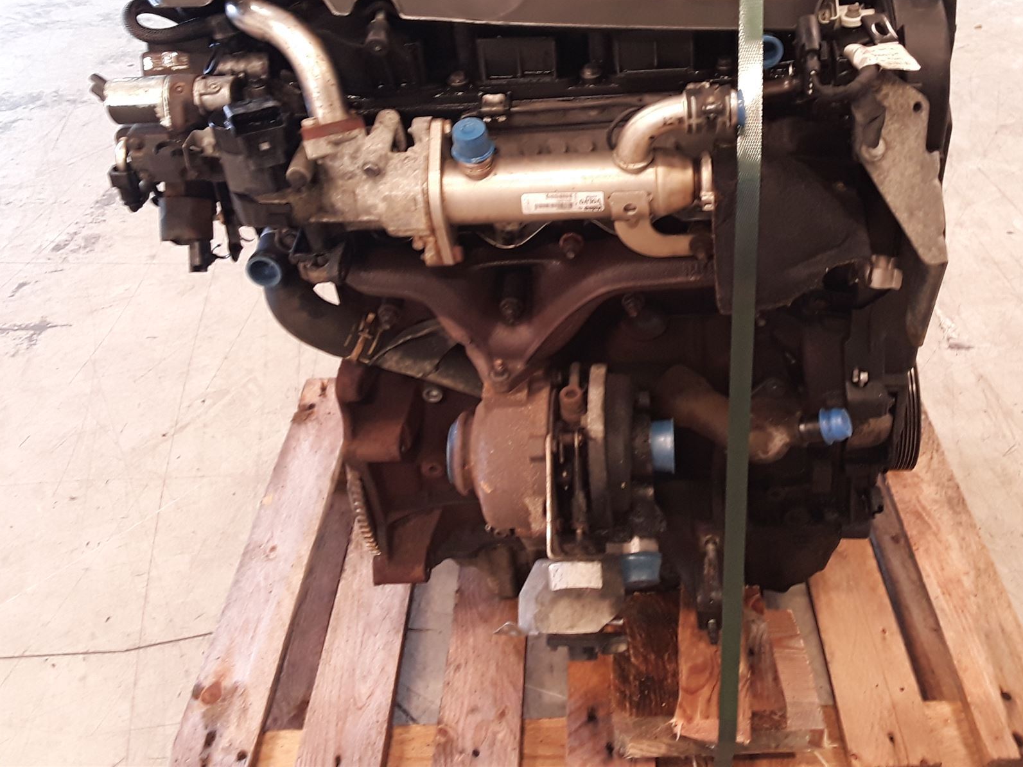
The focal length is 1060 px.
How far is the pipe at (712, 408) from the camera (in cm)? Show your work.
Opposite edges: (654, 395), (797, 441)
True size ~ 12.4 cm
Apparent size = sqrt((797 - 654)**2 + (441 - 395)**2) = 150 px
Distance from the camera = focal length * true size / apparent size = 1060 * 12.4 / 150 = 87.6 cm
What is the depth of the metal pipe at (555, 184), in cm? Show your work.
Opposite edges: (442, 192), (698, 184)
True size ~ 18.7 cm
Apparent size = sqrt((698 - 442)**2 + (192 - 184)**2) = 256 px
Distance from the camera = focal length * true size / apparent size = 1060 * 18.7 / 256 = 77.4 cm
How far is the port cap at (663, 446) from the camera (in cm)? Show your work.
Opposite edges: (660, 419), (662, 472)
True size ~ 4.0 cm
Apparent size = sqrt((662 - 660)**2 + (472 - 419)**2) = 53 px
Distance from the camera = focal length * true size / apparent size = 1060 * 4.0 / 53 = 80.0 cm
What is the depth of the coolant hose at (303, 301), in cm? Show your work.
Opposite edges: (251, 254), (354, 350)
True size ~ 11.7 cm
Apparent size = sqrt((354 - 251)**2 + (350 - 254)**2) = 141 px
Distance from the camera = focal length * true size / apparent size = 1060 * 11.7 / 141 = 88.0 cm
